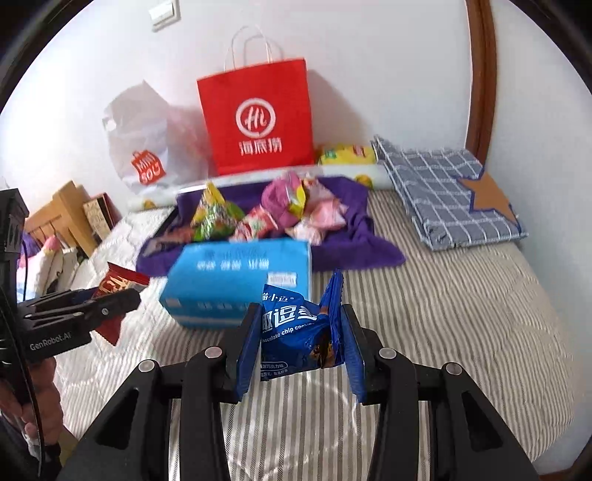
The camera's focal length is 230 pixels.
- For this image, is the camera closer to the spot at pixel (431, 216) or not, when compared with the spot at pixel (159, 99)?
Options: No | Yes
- Yes
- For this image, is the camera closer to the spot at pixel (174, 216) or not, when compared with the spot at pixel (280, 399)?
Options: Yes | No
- No
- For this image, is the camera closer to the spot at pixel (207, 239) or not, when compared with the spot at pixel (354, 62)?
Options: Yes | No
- Yes
